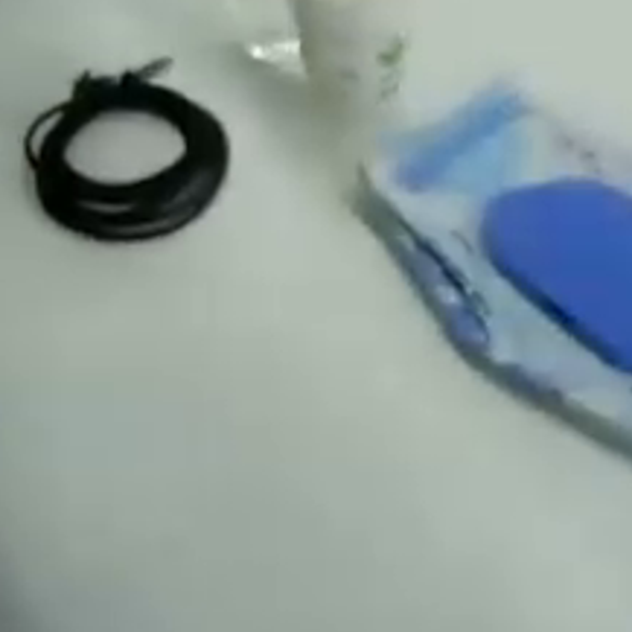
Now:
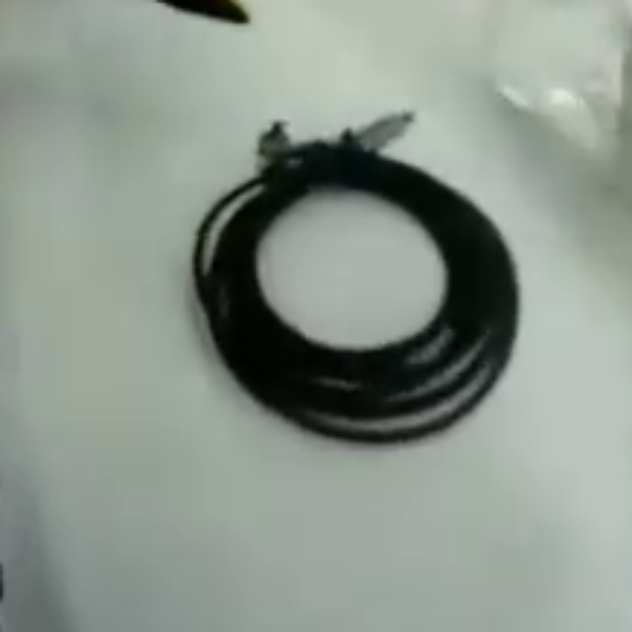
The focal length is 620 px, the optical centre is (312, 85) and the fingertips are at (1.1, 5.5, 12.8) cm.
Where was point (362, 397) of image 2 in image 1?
[118, 208]
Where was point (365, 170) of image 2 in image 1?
[139, 93]
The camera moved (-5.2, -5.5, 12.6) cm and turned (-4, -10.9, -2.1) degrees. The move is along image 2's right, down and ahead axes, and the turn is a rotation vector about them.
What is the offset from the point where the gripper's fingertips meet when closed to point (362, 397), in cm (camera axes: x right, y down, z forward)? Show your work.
Match in image 1: (118, 208)
Lens distortion: too large to triangulate
Depth ≈ 16.2 cm
Right of the camera ≈ 1.4 cm
Down from the camera ≈ 9.0 cm
From the fingertips = (right, down, depth) - fingertips = (1.4, 9.0, 16.2) - (1.1, 5.5, 12.8) = (0.3, 3.5, 3.4) cm
If I closed now, would that point be between the fingertips? no
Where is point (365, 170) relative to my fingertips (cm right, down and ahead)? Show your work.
Match in image 1: (139, 93)
Lens distortion: small
With the camera's turn undone = (139, 93) rotated by (4, 10.9, 2.1) degrees = (262, 46)
Disparity in y = 46 - 170 = -124 px
Pixels from centre = 46 - 85 = -39 px
Depth = (focal length · move down - pixels from centre · move ahead) / disparity = (620 · (-5.5) - (-39) · 12.6) / (-124) = (-3410 - (-491.4)) / (-124) = -2918.6 / (-124) = 23.5 cm
Right of the camera = (x - centre x) · depth / focal length = (365 - 312) · 23.5 / 620 = 2.0 cm
Down from the camera = (y - centre y) · depth / focal length = (170 - 85) · 23.5 / 620 = 3.2 cm
From the fingertips = (right, down, depth) - fingertips = (2.0, 3.2, 23.5) - (1.1, 5.5, 12.8) = (0.9, -2.3, 10.7) cm
If I closed now, would that point be between the fingertips? no
